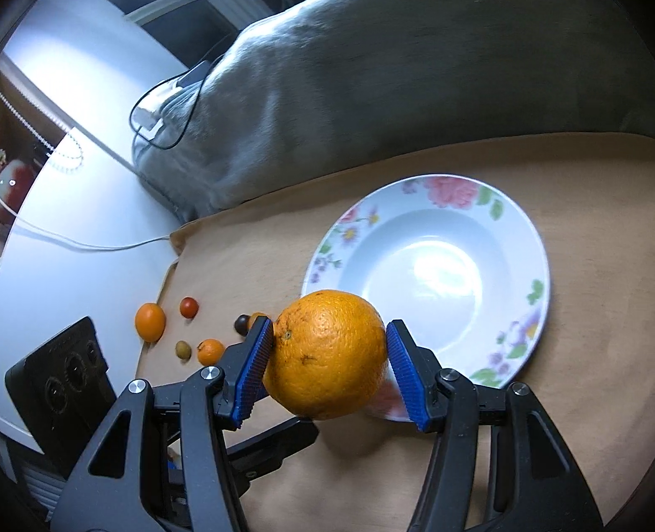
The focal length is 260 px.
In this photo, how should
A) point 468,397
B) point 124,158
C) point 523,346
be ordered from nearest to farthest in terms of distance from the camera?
point 468,397 → point 523,346 → point 124,158

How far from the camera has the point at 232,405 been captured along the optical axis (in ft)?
0.221

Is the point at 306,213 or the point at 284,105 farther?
the point at 306,213

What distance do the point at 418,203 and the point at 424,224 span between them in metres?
0.018

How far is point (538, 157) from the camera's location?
0.496ft

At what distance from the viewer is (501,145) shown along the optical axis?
0.574 feet

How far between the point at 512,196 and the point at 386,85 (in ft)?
0.443

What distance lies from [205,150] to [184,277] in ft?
0.840

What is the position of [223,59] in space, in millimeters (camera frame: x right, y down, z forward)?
(-110, -218, 190)

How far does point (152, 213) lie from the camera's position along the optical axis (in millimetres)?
443

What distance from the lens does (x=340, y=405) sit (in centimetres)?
10.4

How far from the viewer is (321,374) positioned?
0.102m

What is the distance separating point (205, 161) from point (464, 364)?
35.7 centimetres

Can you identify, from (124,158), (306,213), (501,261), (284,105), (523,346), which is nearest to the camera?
(523,346)

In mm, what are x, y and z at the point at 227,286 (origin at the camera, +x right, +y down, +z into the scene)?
(-137, 28, 335)

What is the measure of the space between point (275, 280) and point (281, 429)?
0.200m

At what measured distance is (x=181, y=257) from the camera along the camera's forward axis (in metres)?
0.478

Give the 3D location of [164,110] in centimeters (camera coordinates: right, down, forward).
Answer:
(-20.9, -19.6, 23.5)

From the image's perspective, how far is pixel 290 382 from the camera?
10.6 centimetres

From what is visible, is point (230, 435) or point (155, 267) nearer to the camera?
point (230, 435)

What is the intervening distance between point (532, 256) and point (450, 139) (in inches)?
5.42

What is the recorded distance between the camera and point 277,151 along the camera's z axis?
0.817 ft

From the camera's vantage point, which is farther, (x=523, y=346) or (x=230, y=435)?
(x=230, y=435)
